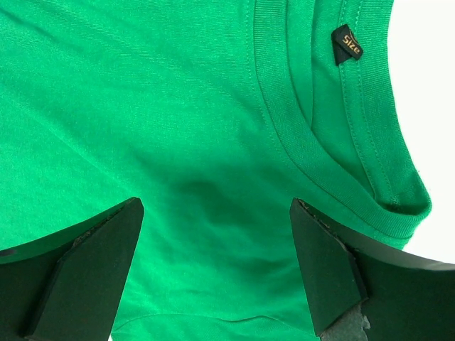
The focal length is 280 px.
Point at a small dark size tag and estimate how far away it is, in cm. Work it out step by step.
Pixel: (346, 46)
Opposite edges: (340, 26), (349, 57)
Apparent span = sqrt((349 - 340)**2 + (57 - 26)**2) = 32 px
Physical span ~ 1.6 cm
Distance = focal length * physical span / apparent span = 280 * 1.6 / 32 = 14.0 cm
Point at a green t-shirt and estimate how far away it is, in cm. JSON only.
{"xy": [214, 110], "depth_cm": 16.9}
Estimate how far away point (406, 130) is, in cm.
15.5
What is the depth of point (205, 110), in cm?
17.1
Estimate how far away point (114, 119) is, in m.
0.184
